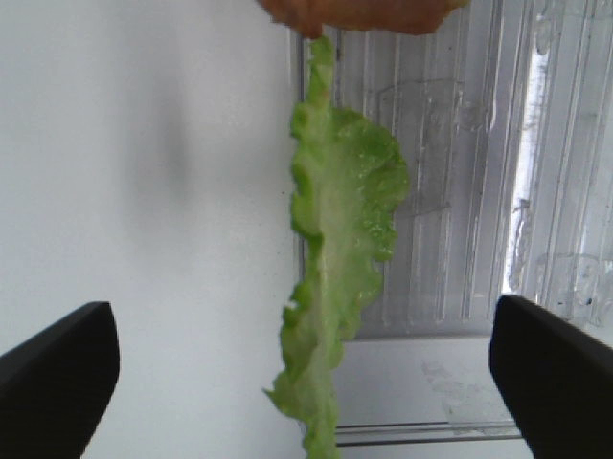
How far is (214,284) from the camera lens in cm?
19.2

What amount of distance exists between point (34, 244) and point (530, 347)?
17.3 centimetres

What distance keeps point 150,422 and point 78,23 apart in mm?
163

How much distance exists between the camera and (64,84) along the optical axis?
0.17 metres

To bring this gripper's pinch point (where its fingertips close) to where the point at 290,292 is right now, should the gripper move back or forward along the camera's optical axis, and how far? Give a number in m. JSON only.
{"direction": "forward", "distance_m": 0.073}

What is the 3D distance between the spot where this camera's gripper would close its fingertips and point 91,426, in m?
0.05

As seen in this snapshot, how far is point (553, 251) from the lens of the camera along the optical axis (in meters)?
0.20

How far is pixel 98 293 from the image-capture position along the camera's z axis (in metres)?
0.19

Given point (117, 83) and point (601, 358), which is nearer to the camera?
point (601, 358)

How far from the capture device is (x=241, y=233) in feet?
0.61

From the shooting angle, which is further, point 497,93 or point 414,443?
point 414,443

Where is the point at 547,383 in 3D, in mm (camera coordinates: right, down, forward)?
(50, 36, 98)

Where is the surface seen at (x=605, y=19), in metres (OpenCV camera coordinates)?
(0.108, -0.068, 0.170)

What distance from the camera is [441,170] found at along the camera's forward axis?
183 millimetres

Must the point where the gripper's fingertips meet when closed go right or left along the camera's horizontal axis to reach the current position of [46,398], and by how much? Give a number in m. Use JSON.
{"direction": "left", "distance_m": 0.048}

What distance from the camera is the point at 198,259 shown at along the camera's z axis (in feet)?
0.62

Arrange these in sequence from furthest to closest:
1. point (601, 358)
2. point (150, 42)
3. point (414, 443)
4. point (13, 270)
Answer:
point (414, 443)
point (13, 270)
point (150, 42)
point (601, 358)

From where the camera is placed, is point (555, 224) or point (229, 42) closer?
point (229, 42)

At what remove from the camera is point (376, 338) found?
0.665 ft

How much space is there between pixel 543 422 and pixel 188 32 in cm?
15.4

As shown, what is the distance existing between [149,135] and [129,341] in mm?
87

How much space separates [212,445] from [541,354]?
16.3 cm

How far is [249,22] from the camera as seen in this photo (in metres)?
0.17

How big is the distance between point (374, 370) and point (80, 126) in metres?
0.15

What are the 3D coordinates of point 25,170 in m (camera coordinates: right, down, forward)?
(-0.103, -0.014, 0.176)

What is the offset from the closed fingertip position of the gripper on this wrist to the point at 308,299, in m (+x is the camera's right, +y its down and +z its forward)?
(0.001, -0.015, -0.032)

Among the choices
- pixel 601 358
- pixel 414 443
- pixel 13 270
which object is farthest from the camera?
pixel 414 443
